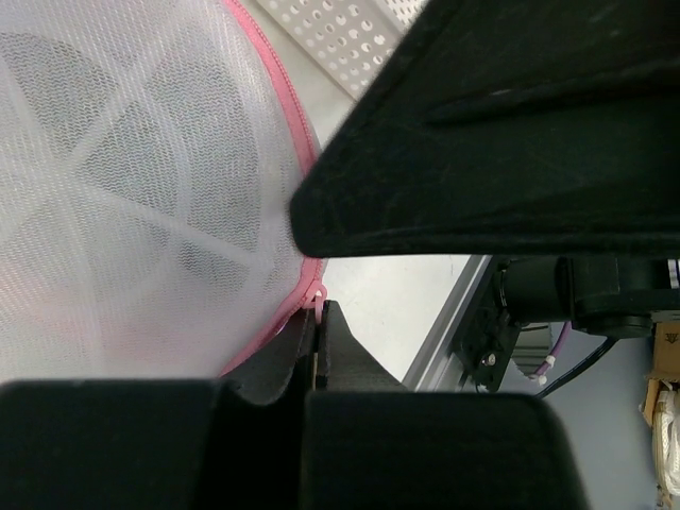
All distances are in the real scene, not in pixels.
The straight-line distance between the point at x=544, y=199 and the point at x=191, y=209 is 3.6 inches.
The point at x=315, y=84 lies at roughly 12.2 inches from the camera.
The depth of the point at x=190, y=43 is 4.2 inches.
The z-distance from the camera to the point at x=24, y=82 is 4.0 inches.
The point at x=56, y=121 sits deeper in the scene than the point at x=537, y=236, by 1.6 inches.
